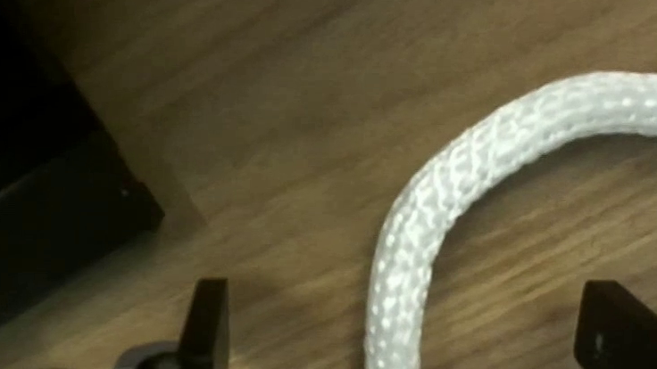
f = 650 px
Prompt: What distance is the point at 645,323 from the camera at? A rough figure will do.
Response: Close to 137 millimetres.

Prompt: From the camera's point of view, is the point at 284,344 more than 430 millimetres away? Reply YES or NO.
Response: NO

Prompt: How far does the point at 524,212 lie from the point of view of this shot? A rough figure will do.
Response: Roughly 170 millimetres from the viewpoint.

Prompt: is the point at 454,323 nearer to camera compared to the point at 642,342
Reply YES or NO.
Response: NO

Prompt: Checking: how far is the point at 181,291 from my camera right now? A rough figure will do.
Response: 168 millimetres, roughly.

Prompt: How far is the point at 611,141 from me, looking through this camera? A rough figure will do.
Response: About 169 millimetres.

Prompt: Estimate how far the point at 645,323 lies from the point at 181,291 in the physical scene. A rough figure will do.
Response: ~107 millimetres

